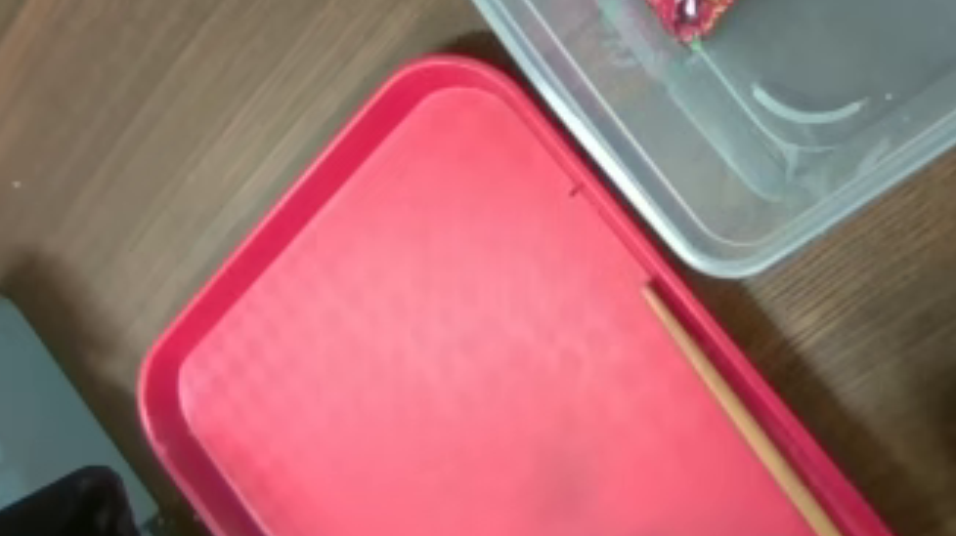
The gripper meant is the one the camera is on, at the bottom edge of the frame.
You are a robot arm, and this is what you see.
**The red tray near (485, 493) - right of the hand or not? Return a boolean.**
False

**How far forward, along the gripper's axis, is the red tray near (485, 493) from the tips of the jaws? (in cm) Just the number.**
26.3

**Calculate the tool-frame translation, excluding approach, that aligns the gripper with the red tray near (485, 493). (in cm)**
left 5.0, down 24.7

